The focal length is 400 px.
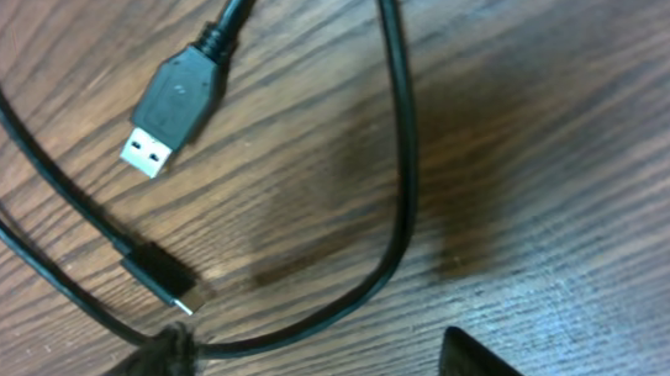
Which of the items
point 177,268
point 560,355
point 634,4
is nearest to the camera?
point 634,4

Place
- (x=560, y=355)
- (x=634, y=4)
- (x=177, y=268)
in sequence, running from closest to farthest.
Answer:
1. (x=634, y=4)
2. (x=560, y=355)
3. (x=177, y=268)

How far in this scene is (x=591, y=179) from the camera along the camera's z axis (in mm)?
99

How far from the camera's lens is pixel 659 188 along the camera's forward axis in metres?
0.10

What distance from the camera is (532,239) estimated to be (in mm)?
106

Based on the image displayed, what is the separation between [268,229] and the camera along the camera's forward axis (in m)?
0.12

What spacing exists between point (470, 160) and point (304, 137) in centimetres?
4.5

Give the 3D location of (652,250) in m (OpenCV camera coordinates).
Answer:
(0.079, 0.016, 0.100)

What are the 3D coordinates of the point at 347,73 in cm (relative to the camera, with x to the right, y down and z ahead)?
(0.3, -3.0, 10.6)

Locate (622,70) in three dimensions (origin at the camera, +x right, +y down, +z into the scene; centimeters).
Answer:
(6.4, -2.6, 9.2)

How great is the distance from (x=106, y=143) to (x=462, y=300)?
0.402 ft

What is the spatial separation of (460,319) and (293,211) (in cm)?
5.9

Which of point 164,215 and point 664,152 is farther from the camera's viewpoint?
point 164,215

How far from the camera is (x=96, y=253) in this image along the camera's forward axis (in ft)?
0.47

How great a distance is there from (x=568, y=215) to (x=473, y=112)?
36mm

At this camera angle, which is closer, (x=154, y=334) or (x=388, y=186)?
(x=388, y=186)

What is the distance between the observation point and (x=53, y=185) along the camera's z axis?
0.452 ft

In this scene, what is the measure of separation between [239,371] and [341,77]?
0.11 metres

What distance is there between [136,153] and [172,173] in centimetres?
1.3

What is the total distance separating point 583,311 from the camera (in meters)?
0.11

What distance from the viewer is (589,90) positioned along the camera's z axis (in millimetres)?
94

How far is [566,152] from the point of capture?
3.89 inches

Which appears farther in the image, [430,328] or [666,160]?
[430,328]
